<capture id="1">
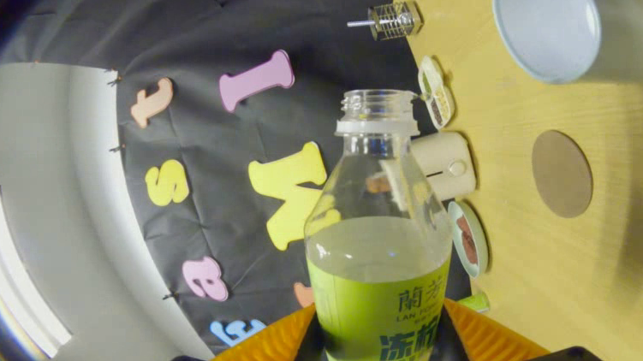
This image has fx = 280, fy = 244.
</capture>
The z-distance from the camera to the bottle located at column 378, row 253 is 88 millimetres.
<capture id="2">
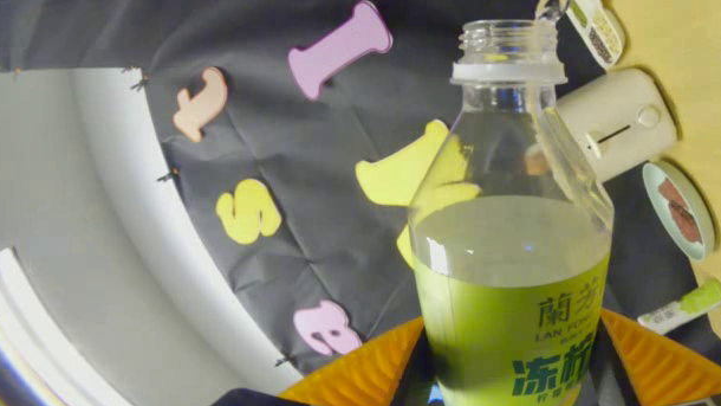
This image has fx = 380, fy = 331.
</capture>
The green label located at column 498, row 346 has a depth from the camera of 100 millimetres.
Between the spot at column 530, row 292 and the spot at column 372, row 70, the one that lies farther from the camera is the spot at column 372, row 70.
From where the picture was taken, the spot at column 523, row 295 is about 90 millimetres away.
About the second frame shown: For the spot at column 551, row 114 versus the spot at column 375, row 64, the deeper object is the spot at column 375, row 64.
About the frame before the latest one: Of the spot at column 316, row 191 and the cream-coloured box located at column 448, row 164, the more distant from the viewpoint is the spot at column 316, row 191.
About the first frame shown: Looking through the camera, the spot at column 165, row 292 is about 1210 millimetres away.
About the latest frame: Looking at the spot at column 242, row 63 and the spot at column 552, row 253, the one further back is the spot at column 242, row 63.
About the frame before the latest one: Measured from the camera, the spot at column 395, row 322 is 88 millimetres away.
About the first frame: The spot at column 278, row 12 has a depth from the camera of 823 millimetres.
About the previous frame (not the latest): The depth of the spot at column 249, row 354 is 83 millimetres.
